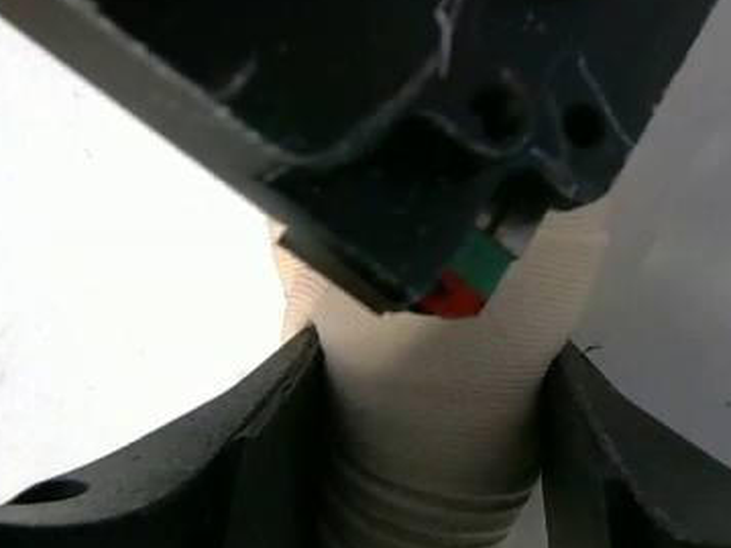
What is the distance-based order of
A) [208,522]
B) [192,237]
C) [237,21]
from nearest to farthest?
[237,21] < [208,522] < [192,237]

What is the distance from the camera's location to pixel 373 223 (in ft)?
0.15

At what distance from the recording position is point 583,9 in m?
0.05

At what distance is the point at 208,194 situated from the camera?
0.18m

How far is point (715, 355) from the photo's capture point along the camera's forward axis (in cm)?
13.8

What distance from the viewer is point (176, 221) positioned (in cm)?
18.1

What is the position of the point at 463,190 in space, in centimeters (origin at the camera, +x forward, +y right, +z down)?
(4.8, 0.6, -0.5)

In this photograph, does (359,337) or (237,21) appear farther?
(359,337)

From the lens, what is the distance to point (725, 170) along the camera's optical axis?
0.13 m

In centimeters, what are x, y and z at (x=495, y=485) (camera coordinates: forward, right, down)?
(12.6, 2.1, 3.4)

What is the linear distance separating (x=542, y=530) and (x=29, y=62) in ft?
0.51

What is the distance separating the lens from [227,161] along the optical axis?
0.147 ft

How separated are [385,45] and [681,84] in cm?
11.1

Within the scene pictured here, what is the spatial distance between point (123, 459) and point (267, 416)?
0.065 feet

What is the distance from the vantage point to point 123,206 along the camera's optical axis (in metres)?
0.19

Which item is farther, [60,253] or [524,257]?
[60,253]

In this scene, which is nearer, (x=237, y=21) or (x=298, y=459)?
(x=237, y=21)

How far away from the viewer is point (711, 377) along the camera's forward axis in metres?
0.14

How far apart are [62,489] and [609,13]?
63 millimetres

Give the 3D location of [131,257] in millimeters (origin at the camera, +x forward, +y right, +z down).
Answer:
(186, -52, -4)

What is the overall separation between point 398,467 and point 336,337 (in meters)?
0.02

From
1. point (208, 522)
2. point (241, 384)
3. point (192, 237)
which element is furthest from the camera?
point (192, 237)

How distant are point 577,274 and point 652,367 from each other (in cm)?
3.6
